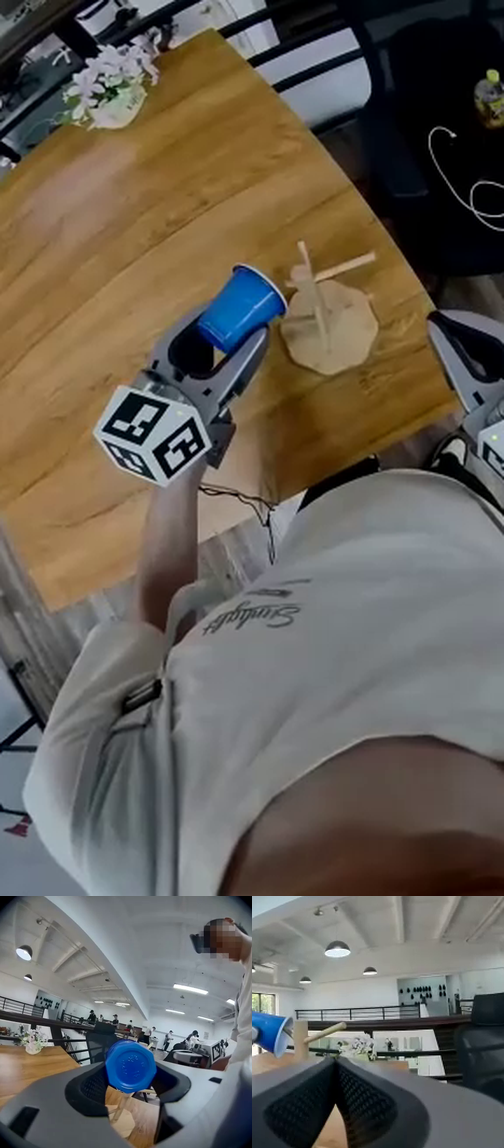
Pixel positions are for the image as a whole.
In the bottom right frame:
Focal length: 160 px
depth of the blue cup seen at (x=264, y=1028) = 0.22 meters
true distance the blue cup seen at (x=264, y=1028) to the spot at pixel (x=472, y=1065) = 0.90 meters
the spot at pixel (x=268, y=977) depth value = 5.00 meters
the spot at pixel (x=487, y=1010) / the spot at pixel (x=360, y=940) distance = 5.42 meters
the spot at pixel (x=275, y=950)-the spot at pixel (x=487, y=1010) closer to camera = the spot at pixel (x=487, y=1010)
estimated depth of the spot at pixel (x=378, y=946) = 6.05 meters
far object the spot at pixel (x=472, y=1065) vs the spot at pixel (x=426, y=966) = the spot at pixel (x=426, y=966)
